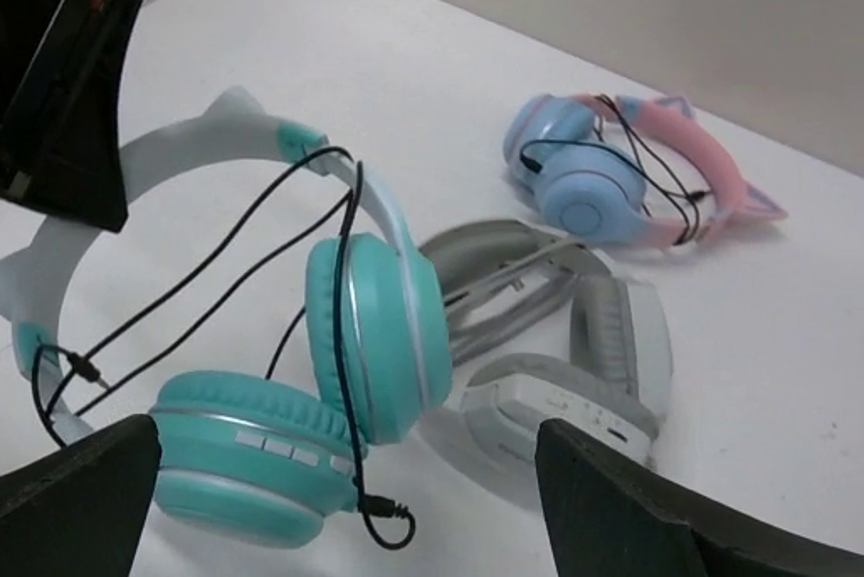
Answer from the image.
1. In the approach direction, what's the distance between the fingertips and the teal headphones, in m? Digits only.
0.043
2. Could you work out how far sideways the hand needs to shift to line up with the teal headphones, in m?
left by 0.033
